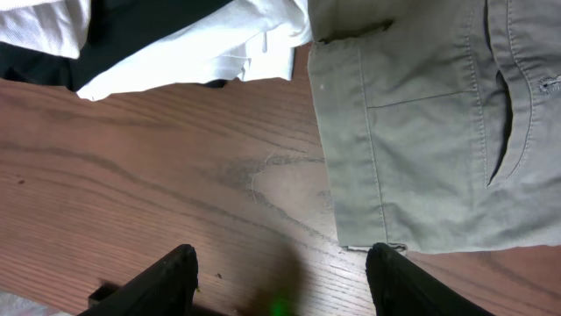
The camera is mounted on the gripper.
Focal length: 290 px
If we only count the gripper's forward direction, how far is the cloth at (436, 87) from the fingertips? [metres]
The cloth at (436, 87): 0.137 metres.
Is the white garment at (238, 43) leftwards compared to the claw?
Yes
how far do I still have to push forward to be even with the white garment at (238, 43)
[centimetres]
It's 13.3 centimetres.
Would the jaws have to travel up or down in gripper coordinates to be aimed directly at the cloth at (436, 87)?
Go up.
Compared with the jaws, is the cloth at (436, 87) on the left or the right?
Right for the cloth at (436, 87).
